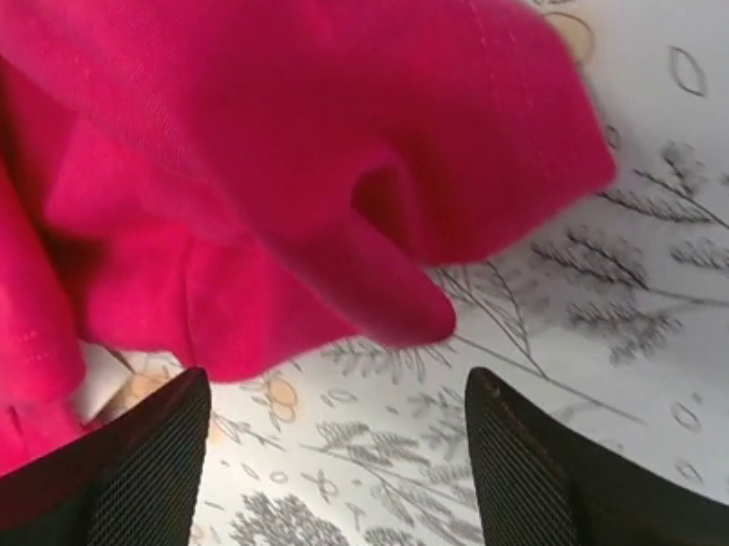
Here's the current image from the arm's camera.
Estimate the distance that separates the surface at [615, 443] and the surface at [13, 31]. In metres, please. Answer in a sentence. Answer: My estimate is 0.156 meters.
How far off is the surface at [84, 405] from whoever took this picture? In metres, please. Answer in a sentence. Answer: The surface at [84, 405] sits about 0.249 meters away.
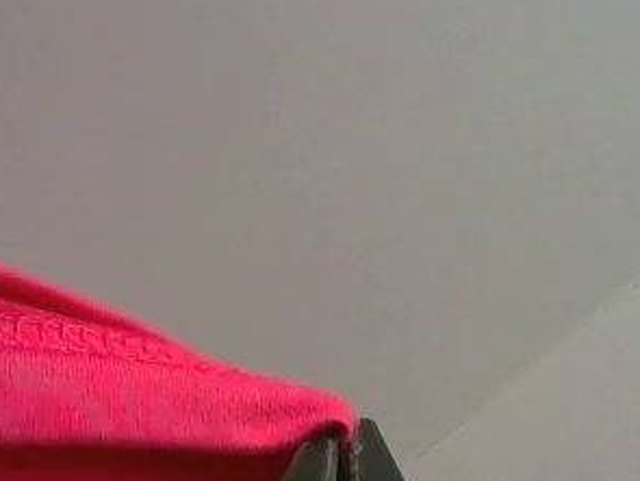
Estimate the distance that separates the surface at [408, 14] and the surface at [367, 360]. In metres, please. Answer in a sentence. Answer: My estimate is 0.176 meters.
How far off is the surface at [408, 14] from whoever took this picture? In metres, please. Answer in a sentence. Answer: The surface at [408, 14] sits about 0.351 meters away.
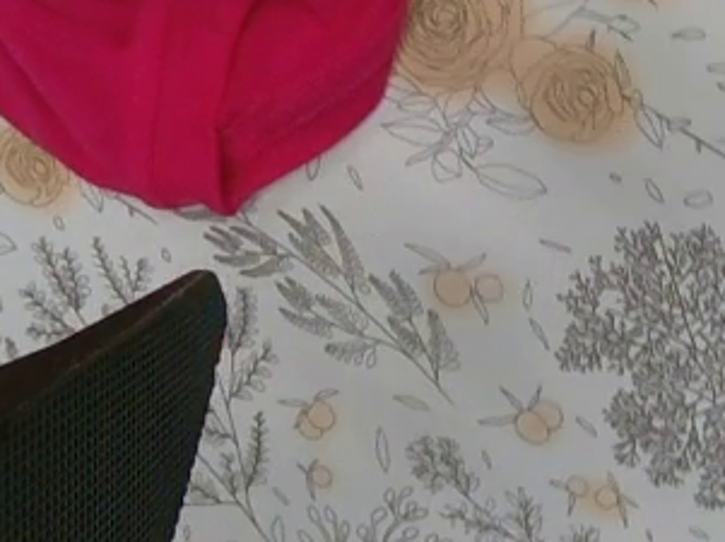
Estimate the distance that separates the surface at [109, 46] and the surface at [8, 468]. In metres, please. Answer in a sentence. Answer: My estimate is 0.197 meters.
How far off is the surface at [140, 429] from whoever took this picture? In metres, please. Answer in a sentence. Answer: The surface at [140, 429] sits about 0.121 meters away.
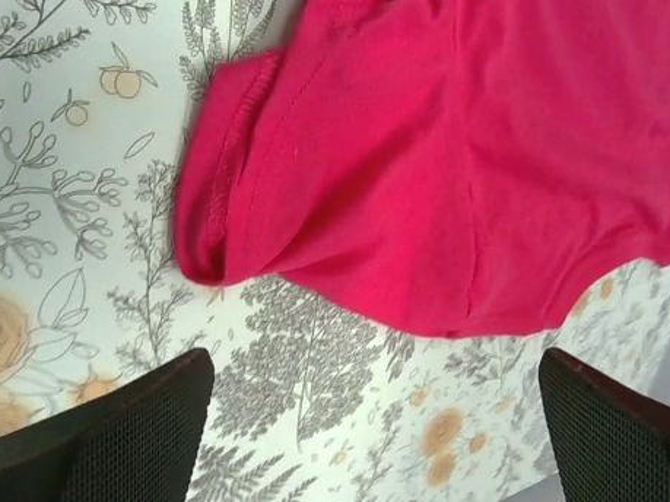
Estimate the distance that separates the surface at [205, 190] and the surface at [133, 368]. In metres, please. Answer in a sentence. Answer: My estimate is 0.084 meters.
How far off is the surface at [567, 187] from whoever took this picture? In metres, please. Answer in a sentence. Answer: The surface at [567, 187] sits about 0.371 meters away.
